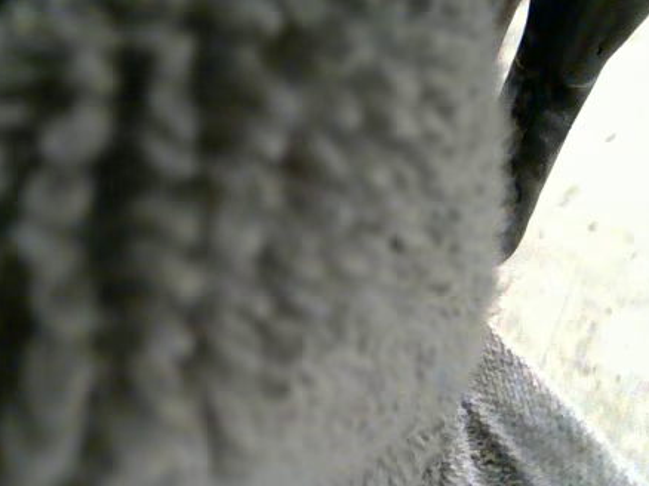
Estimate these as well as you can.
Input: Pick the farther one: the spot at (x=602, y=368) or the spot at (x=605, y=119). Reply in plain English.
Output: Out of the spot at (x=602, y=368) and the spot at (x=605, y=119), the one further from the camera is the spot at (x=605, y=119).
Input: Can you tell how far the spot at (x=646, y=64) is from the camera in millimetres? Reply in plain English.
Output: Relative to the camera, the spot at (x=646, y=64) sits at a depth of 747 millimetres.
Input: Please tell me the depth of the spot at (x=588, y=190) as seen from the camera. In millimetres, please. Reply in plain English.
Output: The distance between the lens and the spot at (x=588, y=190) is 684 millimetres.
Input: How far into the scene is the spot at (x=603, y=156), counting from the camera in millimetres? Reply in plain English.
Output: Looking through the camera, the spot at (x=603, y=156) is about 701 millimetres away.
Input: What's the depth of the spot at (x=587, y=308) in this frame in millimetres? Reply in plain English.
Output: Looking through the camera, the spot at (x=587, y=308) is about 625 millimetres away.
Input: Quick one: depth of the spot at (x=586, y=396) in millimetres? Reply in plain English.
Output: The spot at (x=586, y=396) sits 587 millimetres from the camera.
